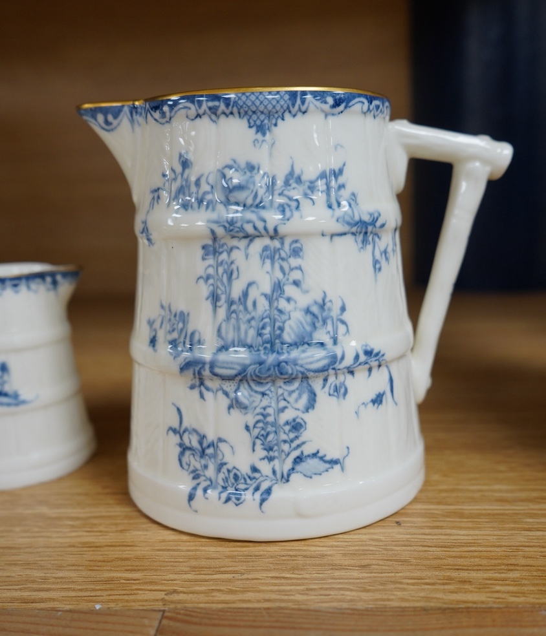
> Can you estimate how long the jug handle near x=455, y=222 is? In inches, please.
~4 in
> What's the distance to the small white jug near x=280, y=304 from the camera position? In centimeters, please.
~34 cm
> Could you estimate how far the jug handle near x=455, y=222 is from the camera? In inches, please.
~15 in
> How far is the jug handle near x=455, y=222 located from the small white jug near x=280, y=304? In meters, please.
~0.08 m
